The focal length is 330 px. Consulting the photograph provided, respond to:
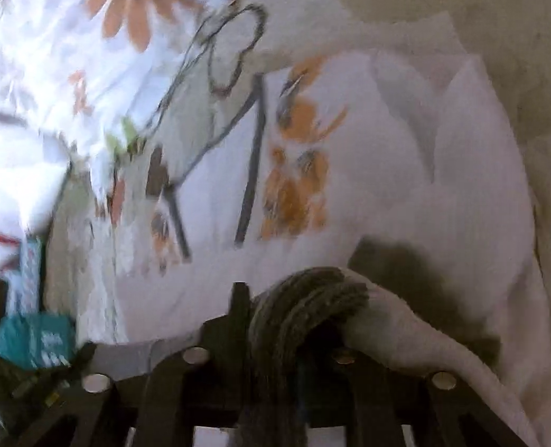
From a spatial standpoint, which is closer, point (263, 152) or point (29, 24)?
point (263, 152)

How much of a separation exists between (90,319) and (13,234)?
0.400 metres

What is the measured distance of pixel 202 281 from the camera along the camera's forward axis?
0.247 m

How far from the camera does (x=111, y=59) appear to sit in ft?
1.113

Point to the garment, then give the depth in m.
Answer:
(376, 171), 0.147 m

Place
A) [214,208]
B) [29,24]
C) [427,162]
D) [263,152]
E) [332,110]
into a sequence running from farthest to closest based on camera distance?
[29,24] → [214,208] → [263,152] → [332,110] → [427,162]

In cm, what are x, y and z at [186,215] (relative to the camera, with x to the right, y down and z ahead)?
(-8.3, -0.7, 29.7)

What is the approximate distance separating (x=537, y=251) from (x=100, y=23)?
0.456 metres

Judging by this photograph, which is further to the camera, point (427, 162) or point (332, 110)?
point (332, 110)

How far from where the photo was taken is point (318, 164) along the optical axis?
0.574 ft

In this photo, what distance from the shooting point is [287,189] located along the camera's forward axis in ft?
0.626

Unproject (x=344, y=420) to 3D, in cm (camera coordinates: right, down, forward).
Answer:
(1.7, 4.9, 6.8)

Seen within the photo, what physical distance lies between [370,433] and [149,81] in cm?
43.5

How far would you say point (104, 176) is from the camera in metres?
0.523

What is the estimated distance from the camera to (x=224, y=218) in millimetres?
238

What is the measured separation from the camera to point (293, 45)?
22.2 centimetres

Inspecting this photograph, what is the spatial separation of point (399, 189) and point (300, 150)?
6.9 centimetres

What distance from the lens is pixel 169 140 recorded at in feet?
1.240
